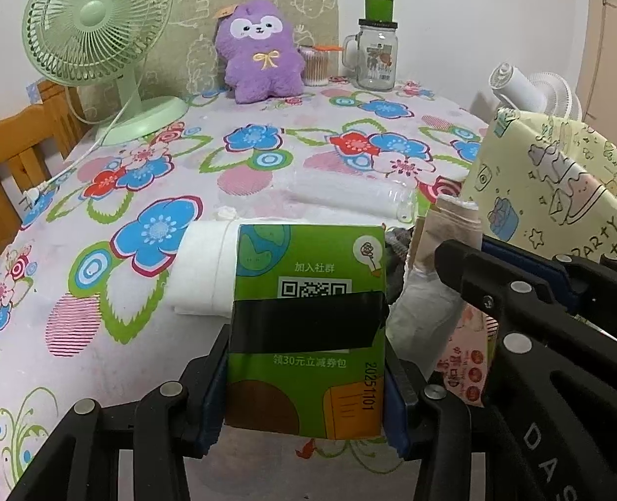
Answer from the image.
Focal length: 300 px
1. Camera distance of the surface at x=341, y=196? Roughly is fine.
The surface at x=341, y=196 sits about 258 millimetres away.
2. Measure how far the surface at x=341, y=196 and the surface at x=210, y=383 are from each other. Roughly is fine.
Just about 205 millimetres.
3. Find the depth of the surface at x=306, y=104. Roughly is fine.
It's 438 millimetres away.
